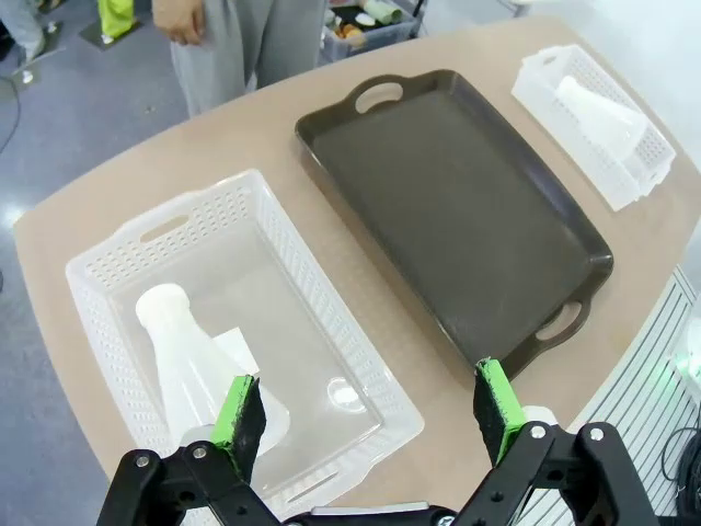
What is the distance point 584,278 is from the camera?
46.8 centimetres

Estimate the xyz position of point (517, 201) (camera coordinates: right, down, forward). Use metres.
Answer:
(0.225, -0.089, 0.496)

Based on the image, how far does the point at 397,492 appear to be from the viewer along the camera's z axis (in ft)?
1.136

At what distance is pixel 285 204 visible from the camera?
0.446 meters

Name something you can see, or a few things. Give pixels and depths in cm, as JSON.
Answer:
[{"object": "dark brown tray", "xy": [460, 207], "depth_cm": 47.6}]

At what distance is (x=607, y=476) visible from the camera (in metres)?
0.070

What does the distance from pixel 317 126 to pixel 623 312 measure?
49.2cm

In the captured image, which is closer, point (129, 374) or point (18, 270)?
point (129, 374)

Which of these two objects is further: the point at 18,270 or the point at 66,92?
the point at 66,92

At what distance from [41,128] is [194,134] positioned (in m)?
1.702

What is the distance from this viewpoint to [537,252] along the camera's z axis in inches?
18.53

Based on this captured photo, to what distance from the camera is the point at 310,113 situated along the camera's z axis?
0.465m

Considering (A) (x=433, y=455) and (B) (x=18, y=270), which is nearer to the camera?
(A) (x=433, y=455)

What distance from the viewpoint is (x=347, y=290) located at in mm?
419

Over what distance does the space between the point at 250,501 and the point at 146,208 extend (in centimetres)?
42.2

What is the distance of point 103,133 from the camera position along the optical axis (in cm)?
146.3

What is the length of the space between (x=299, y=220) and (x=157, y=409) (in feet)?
0.829

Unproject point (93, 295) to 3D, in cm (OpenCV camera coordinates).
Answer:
(-25.3, 2.8, 33.5)
